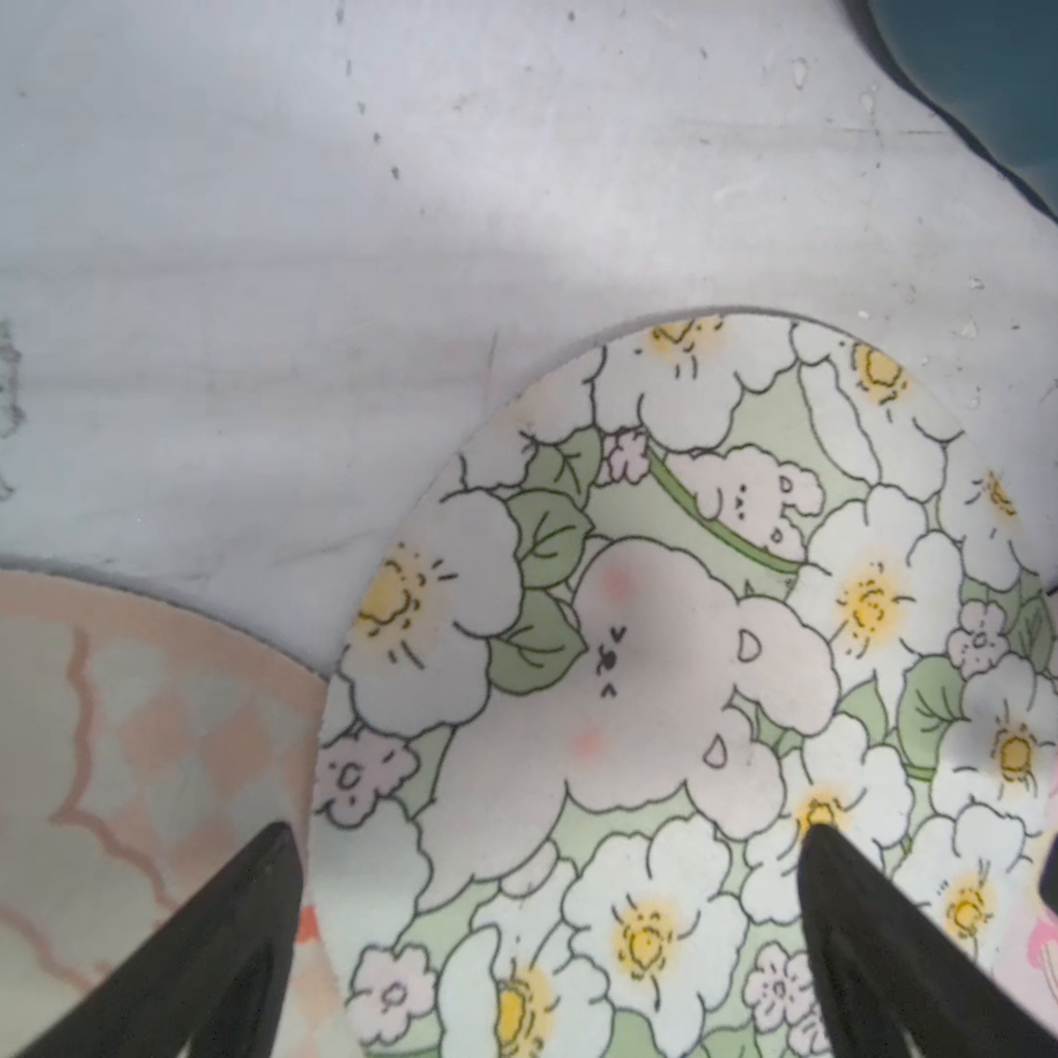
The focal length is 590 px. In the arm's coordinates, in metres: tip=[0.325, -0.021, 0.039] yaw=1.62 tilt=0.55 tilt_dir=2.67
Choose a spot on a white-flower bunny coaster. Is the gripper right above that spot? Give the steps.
White-flower bunny coaster: at (644, 639)
Where the gripper would land: (533, 803)
Gap right in the picture ≈ 0.022 m
Gap up in the picture ≈ 0.029 m
Picture right, in the arm's axes = (cos(yaw), sin(yaw)) = (cos(1.62), sin(1.62)) = (-0.049, 0.999)
Picture up, in the arm's axes = (-sin(yaw), cos(yaw)) = (-0.999, -0.049)
Move = gap right × picture right + gap up × picture up = 0.022 × (-0.049, 0.999) + 0.029 × (-0.999, -0.049) = (-0.030, 0.021) m
Goal = tip + move = (0.325, -0.021) + (-0.030, 0.021) = (0.295, 0.000) m
Length of the move = √((-0.030)² + 0.021²) = 0.037 m
Lined up (within 0.02 m)? 0.037 ≥ 0.02, so no
